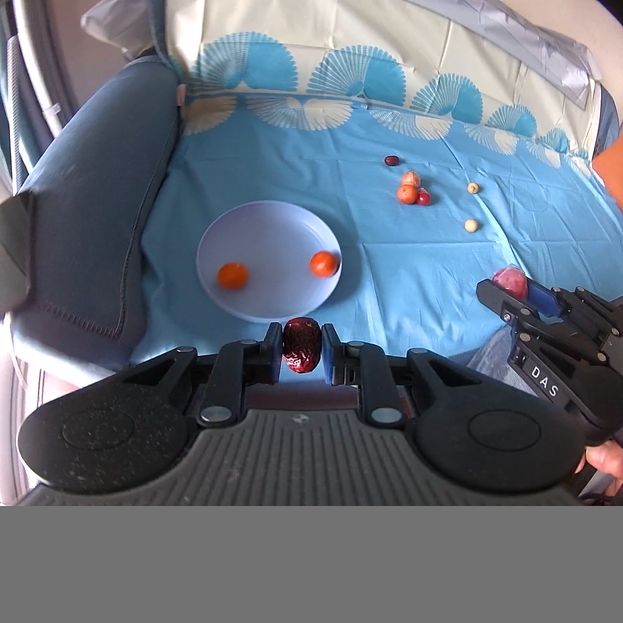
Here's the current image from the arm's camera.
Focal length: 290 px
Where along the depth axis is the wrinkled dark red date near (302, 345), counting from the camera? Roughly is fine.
The camera sees the wrinkled dark red date near (302, 345) at a depth of 13 cm.
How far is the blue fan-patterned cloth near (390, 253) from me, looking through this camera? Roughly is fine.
The distance from the camera to the blue fan-patterned cloth near (390, 253) is 44 cm.
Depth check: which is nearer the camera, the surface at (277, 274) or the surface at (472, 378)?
For the surface at (277, 274) versus the surface at (472, 378), closer to the camera is the surface at (472, 378).
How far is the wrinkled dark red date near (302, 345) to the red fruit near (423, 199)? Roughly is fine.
A string stretched from the wrinkled dark red date near (302, 345) to the red fruit near (423, 199) would measure 45 cm.
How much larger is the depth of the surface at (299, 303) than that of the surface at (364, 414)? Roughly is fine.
With the surface at (364, 414) set to zero depth, the surface at (299, 303) sits at 30 cm.
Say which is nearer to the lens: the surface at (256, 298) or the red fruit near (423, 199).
Of the surface at (256, 298) and the red fruit near (423, 199), the one in front from the camera's view is the surface at (256, 298).
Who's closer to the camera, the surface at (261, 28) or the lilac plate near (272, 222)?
Between the lilac plate near (272, 222) and the surface at (261, 28), the nearer to the camera turns out to be the lilac plate near (272, 222).
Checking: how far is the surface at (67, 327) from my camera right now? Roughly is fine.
The image puts the surface at (67, 327) at a depth of 20 cm.
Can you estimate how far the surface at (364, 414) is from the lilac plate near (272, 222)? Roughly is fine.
In the real scene, the lilac plate near (272, 222) and the surface at (364, 414) are separated by 39 cm, point to point.
